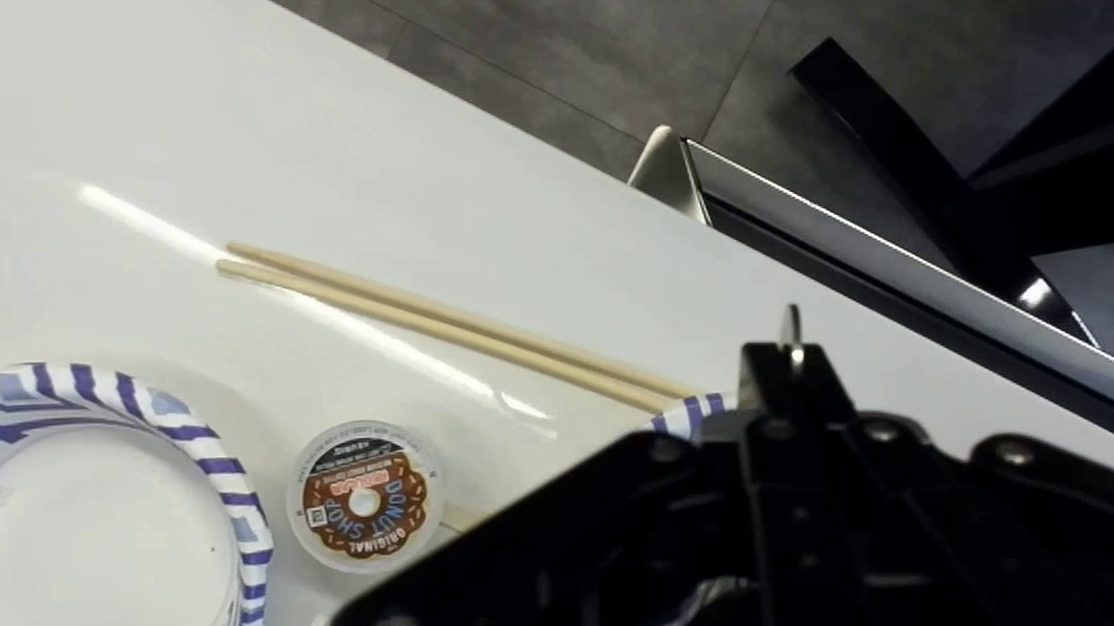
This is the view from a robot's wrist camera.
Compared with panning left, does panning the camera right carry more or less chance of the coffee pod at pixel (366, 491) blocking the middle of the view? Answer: Less.
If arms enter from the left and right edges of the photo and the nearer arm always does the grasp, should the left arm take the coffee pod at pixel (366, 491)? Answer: Yes.
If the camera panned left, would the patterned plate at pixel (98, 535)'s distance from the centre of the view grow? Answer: No.
